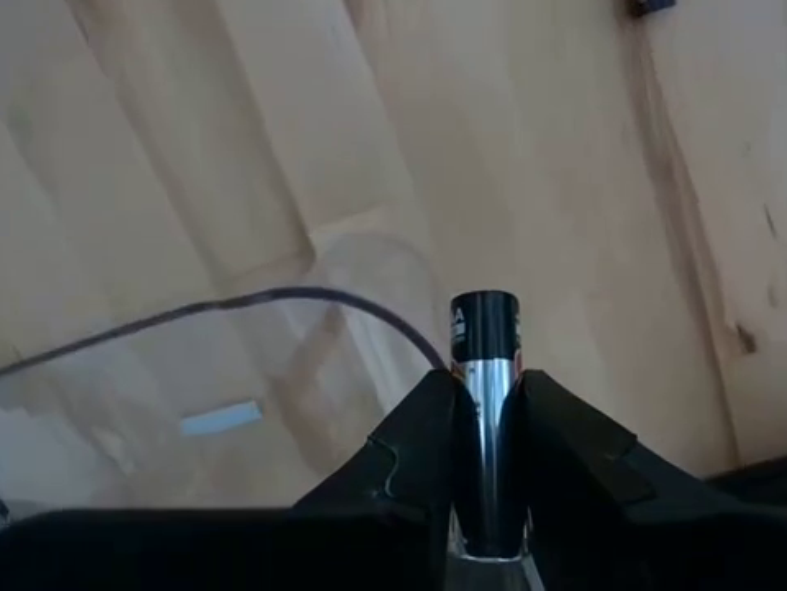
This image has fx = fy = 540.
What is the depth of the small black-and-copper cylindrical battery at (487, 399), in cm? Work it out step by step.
Real span ≈ 4.3 cm
Endpoints: (484, 291), (492, 558)
Span in the image = √((492 - 484)² + (558 - 291)²) = 267 px
Depth = focal length × real span / span in the image = 540 × 4.3 / 267 = 8.7 cm
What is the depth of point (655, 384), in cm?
21.8
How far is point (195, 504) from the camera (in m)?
0.250
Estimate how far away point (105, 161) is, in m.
0.202
